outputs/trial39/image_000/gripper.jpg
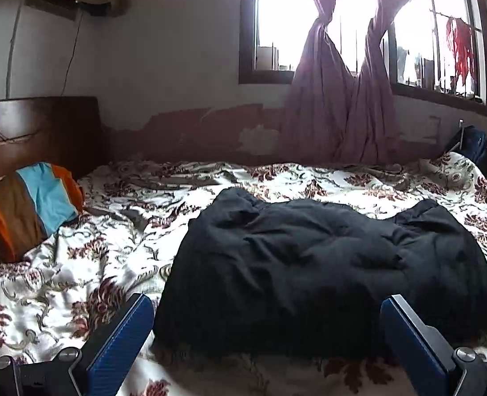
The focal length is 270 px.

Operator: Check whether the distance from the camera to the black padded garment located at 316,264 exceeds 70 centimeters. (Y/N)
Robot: N
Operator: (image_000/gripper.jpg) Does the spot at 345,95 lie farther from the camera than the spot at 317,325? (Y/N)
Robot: Y
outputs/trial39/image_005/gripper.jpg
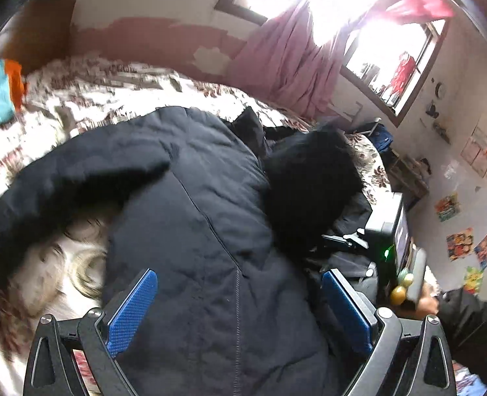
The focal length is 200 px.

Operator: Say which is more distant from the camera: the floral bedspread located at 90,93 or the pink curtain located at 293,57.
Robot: The pink curtain, I'd say.
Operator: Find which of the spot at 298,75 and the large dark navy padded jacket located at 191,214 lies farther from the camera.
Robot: Farther: the spot at 298,75
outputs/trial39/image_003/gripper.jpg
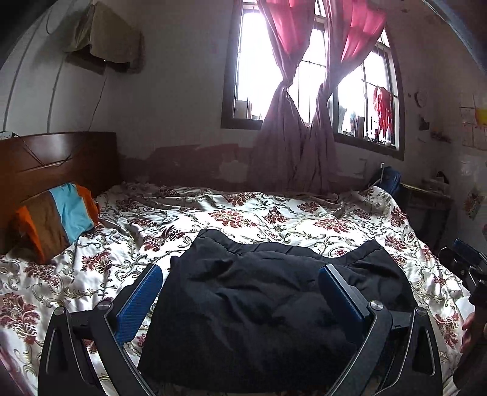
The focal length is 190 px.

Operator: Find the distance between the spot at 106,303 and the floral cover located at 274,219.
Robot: Roughly 82.4 centimeters in a straight line.
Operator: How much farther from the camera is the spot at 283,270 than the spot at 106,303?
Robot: Looks like 23.5 centimeters.
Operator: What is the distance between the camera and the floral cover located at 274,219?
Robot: Roughly 85.9 centimeters.
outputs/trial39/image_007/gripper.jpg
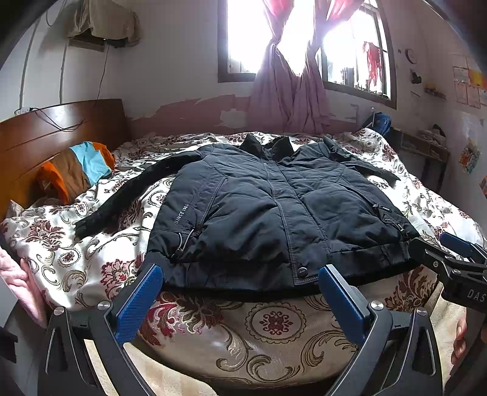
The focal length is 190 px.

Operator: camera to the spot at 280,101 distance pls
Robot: Looks like 124.2 centimeters.
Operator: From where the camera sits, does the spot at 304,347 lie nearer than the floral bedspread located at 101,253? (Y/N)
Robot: Y
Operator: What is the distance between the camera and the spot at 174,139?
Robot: I'd estimate 118.0 centimeters.
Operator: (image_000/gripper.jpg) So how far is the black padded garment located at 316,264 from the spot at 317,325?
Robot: roughly 7.9 centimeters
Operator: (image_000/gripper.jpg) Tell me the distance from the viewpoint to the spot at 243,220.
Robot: Depth: 42.6 centimeters.
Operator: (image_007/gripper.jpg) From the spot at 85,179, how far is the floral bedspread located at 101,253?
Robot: I'd say 66.8 centimeters.
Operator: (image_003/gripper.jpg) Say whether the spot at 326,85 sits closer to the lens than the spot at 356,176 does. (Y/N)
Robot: Y
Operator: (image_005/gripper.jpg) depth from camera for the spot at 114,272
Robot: 11.1 centimeters or so.
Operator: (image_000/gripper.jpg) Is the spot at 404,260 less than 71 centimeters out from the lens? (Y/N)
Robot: Y
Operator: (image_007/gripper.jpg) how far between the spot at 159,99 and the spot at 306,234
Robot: Estimated: 158.7 centimeters.
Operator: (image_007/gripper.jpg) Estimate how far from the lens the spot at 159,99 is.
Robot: 125.8 centimeters.
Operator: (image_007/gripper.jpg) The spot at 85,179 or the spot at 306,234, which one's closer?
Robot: Should be the spot at 306,234.
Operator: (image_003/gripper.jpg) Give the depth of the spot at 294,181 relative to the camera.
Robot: It's 131.4 centimeters away.
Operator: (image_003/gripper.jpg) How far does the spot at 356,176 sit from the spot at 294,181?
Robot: Around 58.9 centimeters, point to point.
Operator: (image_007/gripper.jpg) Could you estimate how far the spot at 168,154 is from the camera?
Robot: Its depth is about 107.1 centimeters.
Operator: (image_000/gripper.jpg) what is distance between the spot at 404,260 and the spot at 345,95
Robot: Roughly 122.9 centimeters.
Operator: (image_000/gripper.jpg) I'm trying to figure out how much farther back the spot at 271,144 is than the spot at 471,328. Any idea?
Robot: Looks like 122.9 centimeters.
